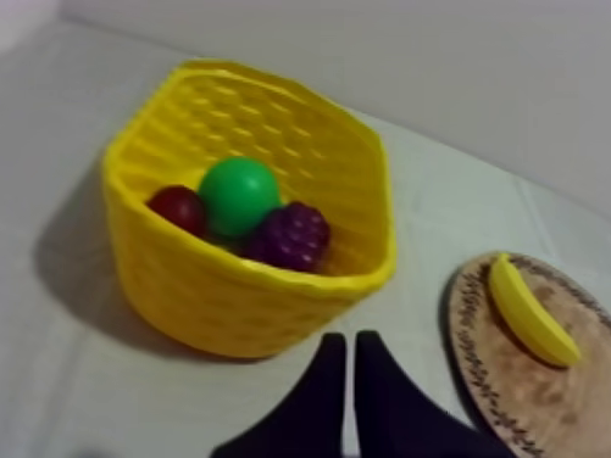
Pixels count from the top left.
Query: Work out how far the spot at pixel (504, 122) is from the camera's viewpoint.
Result: 25.1 inches
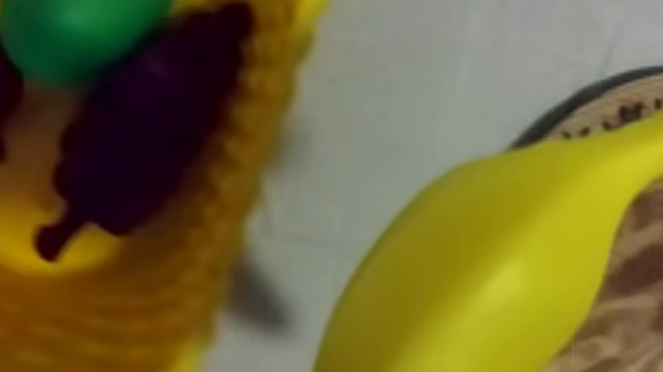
Query: Work out how far the spot at pixel (655, 10) is from the camera's viewpoint.
Result: 12.8 inches
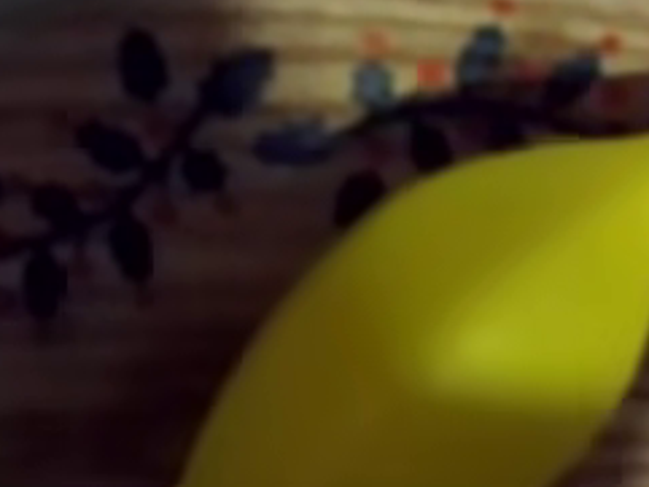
Query: Work out how far the spot at pixel (208, 216) is from the camera's viewpoint.
Result: 4.8 inches
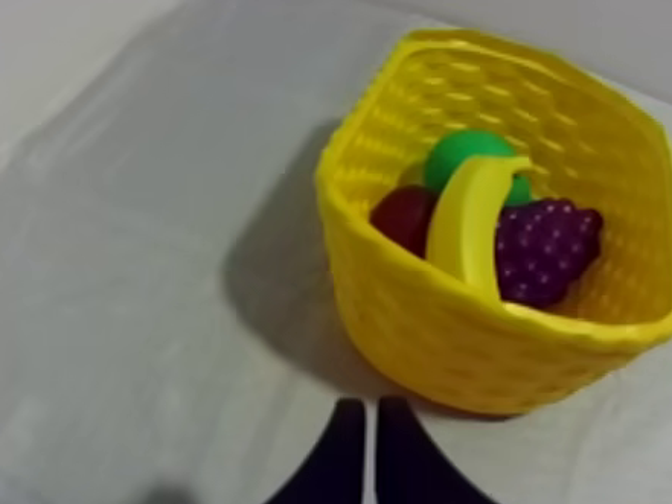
Query: Work out how far the spot at pixel (212, 475) is from the camera's viewpoint.
Result: 10.3 inches
